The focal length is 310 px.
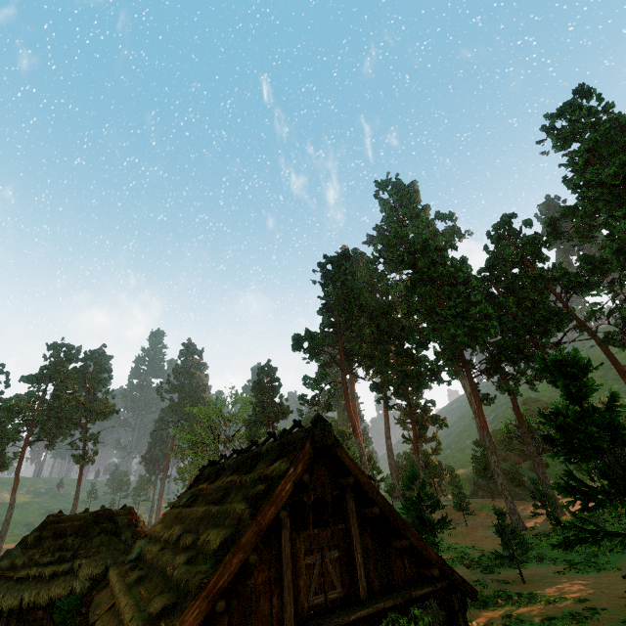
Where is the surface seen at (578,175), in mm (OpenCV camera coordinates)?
(29430, -15230, 34688)

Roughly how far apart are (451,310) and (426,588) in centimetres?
2638

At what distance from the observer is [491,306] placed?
99.7 feet

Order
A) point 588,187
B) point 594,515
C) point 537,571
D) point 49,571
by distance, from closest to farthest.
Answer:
point 49,571, point 537,571, point 594,515, point 588,187

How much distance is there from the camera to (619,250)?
92.3 feet

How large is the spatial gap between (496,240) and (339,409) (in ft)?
164

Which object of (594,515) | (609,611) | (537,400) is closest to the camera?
(609,611)

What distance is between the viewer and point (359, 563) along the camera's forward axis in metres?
8.03

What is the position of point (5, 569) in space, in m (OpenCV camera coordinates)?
(-14.24, 11.88, 14.48)

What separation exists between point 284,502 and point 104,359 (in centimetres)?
7399

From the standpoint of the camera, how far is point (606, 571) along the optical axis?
56.7 ft

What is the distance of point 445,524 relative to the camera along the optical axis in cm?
1884

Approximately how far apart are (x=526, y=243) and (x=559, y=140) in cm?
2027

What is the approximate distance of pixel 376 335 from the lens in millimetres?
37625

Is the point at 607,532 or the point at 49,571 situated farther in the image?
the point at 49,571

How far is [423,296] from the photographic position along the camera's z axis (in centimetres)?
3419

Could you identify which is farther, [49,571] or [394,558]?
[49,571]

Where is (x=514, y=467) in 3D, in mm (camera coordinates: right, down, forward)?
(23796, 18149, 36875)

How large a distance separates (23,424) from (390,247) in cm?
7256

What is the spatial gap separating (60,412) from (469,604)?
74.1m

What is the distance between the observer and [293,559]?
743 centimetres

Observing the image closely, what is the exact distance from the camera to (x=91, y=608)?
11.3m
